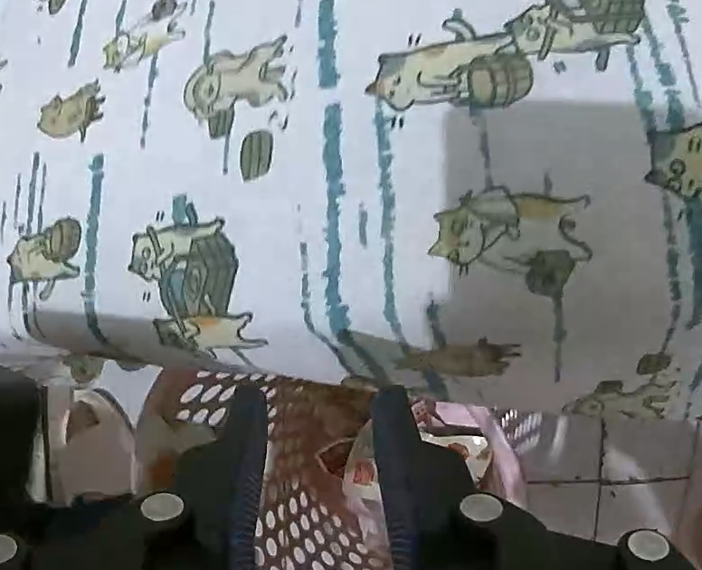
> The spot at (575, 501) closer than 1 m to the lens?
Yes
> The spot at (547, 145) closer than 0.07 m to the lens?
No
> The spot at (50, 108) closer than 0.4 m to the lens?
Yes
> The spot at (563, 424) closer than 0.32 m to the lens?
No
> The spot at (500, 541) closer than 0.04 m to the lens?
No
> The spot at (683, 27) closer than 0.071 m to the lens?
No
